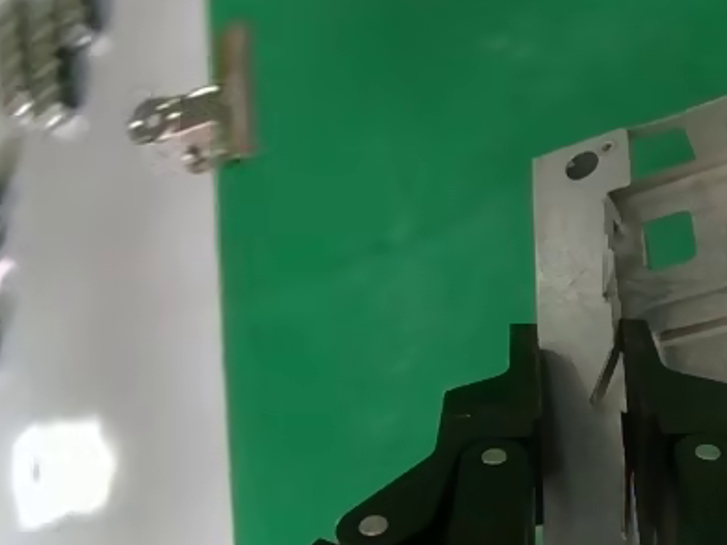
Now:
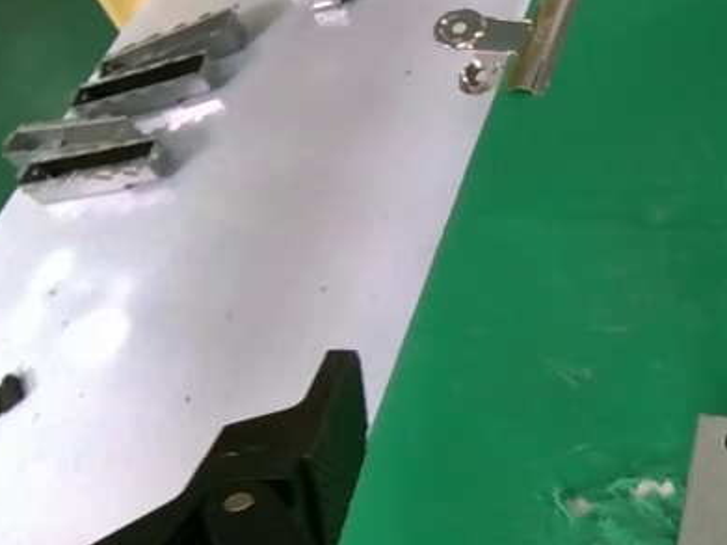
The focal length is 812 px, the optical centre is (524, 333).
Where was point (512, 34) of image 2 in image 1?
[205, 104]
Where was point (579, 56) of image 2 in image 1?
[276, 101]
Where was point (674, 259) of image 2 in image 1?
[432, 270]
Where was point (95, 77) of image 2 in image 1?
out of view
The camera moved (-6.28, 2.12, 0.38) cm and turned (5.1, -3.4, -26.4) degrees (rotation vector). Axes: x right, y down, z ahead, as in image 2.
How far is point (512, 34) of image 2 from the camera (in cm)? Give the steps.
In image 1: (205, 104)
Lens distortion: small
Without the rotation = (205, 104) rotated by (-5.1, 3.4, 26.4) degrees = (378, 80)
Disparity in x = 378 - 512 = -134 px
Pixels from centre = 378 - 524 = -146 px
Depth = (focal length * move right - pixels from centre * move ahead) / disparity = (812 * (-6.28) - (-146) * 0.38) / (-134) = (-5099.36 - (-55.48)) / (-134) = -5043.88 / (-134) = 37.6 cm
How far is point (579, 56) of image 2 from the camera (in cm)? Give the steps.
In image 1: (276, 101)
Lens distortion: small
Without the rotation = (276, 101) rotated by (-5.1, 3.4, 26.4) degrees = (439, 106)
Disparity in x = 439 - 579 = -140 px
Pixels from centre = 439 - 524 = -85 px
Depth = (focal length * move right - pixels from centre * move ahead) / disparity = (812 * (-6.28) - (-85) * 0.38) / (-140) = (-5099.36 - (-32.3)) / (-140) = -5067.06 / (-140) = 36.2 cm
